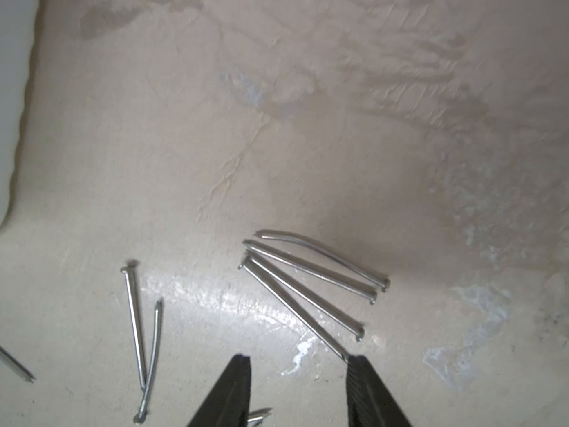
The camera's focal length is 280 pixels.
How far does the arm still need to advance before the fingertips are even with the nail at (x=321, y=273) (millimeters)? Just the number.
58

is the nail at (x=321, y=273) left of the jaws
no

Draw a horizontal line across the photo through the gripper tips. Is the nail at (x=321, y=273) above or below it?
above

